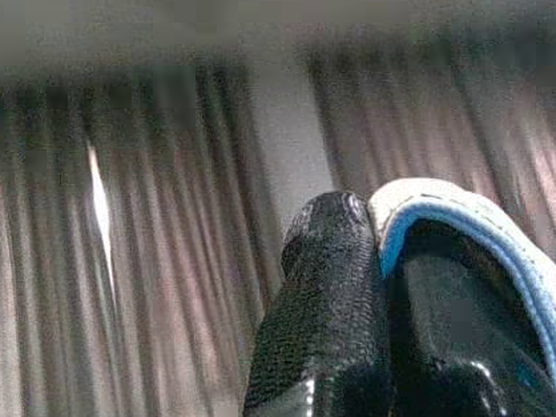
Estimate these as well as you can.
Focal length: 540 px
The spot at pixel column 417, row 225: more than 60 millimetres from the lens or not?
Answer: Yes.
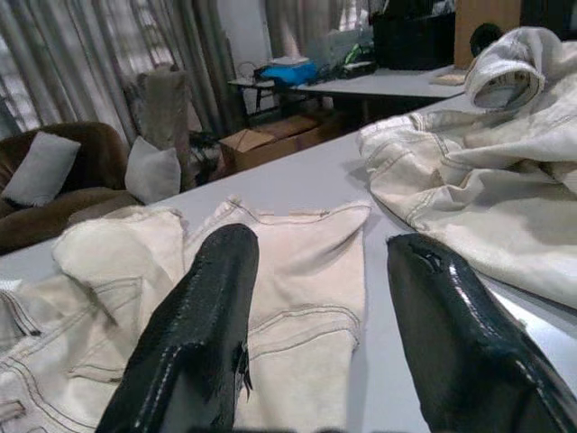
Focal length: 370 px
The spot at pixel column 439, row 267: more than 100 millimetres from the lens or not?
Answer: No.
